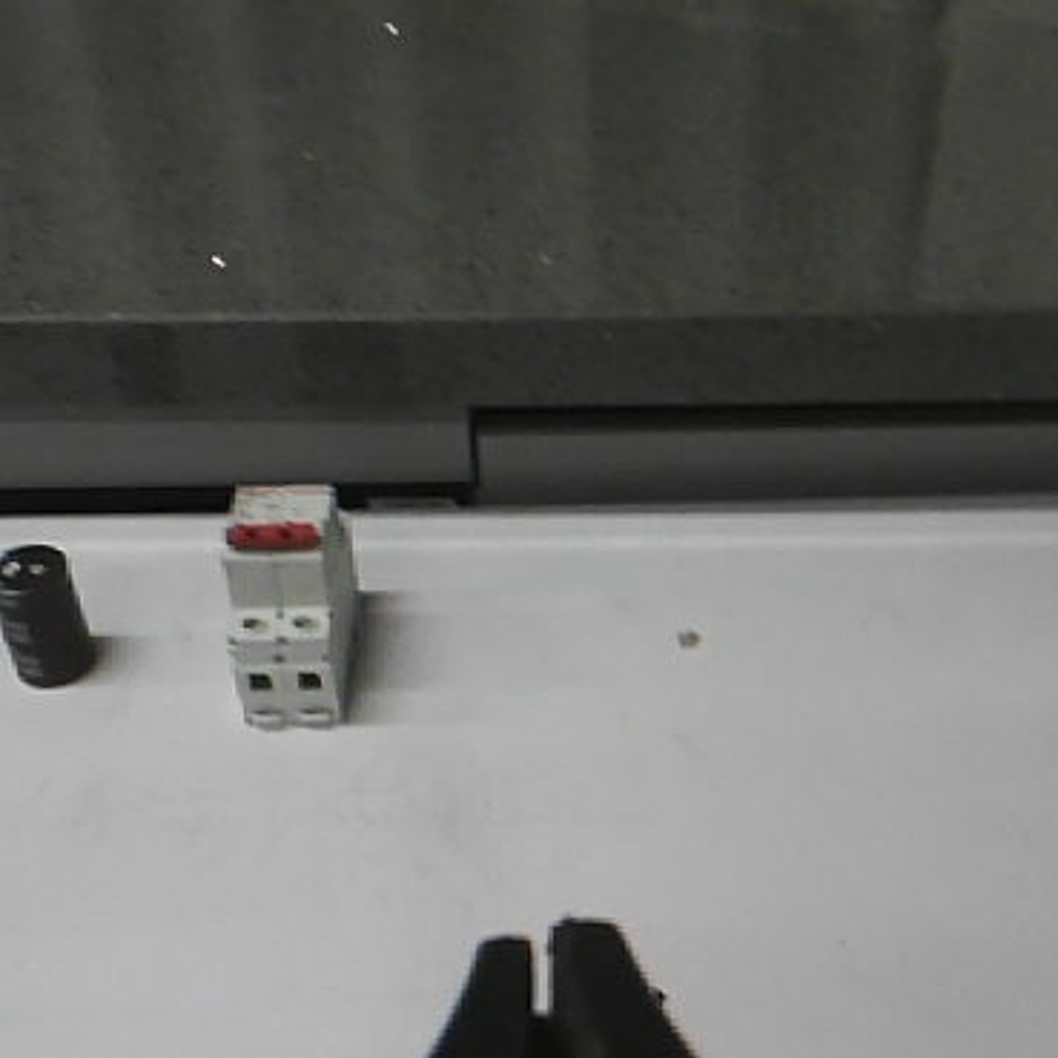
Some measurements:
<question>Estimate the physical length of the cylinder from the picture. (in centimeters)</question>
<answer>~5.3 centimetres</answer>
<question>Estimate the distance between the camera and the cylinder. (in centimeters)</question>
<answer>~51.4 centimetres</answer>
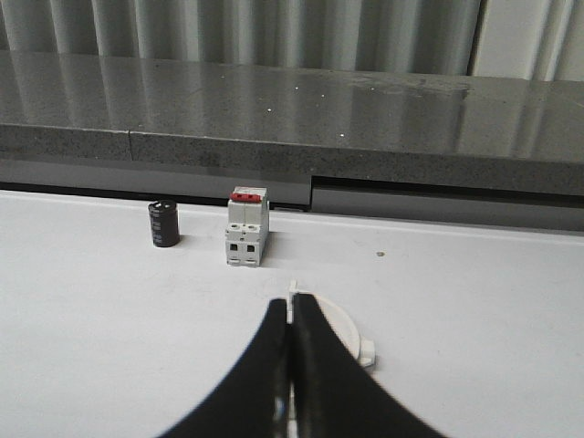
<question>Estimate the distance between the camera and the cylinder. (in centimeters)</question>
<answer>~49.2 centimetres</answer>
